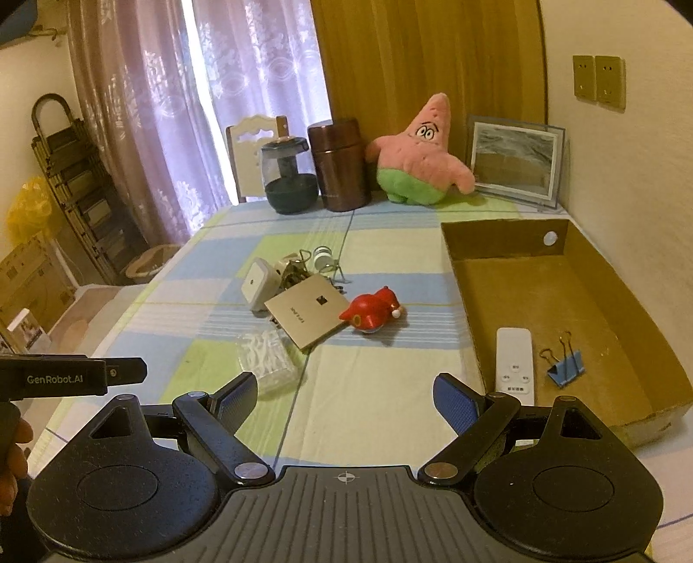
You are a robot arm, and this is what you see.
depth from camera for point (406, 171)

It's 58.2 cm away.

depth from camera for point (517, 196)

It's 58.5 cm away.

depth from camera for point (391, 111)

It's 62.0 cm away.

depth from camera for point (524, 321)

It's 34.5 cm away.

depth from camera for point (139, 202)

It's 179.9 cm away.

